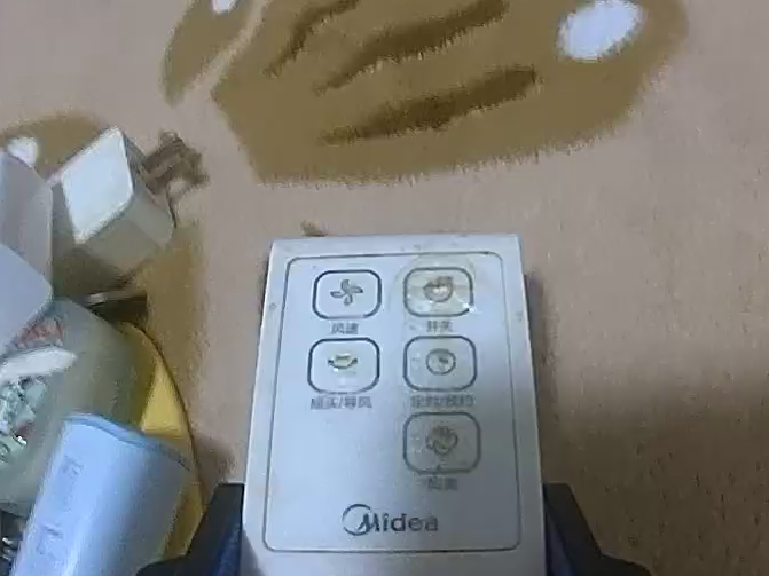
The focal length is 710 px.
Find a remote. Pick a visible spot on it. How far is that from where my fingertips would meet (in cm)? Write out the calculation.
Where the fingertips would meet: at (395, 515), depth: about 12.9 cm
Remote: at (394, 478), depth: about 10.9 cm
Forward = object depth - fingertip depth = 10.9 - 12.9 = -2.0 cm
Right of the fingertips: about 0.0 cm
Down from the fingertips: about -1.2 cm
Straight-line distance = sqrt(forward^2 + right^2 + down^2) = sqrt((-2.0)^2 + 0.0^2 + (-1.2)^2) = 2.3 cm
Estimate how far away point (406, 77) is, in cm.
21.3
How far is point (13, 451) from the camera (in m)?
0.15
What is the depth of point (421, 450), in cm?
11.1
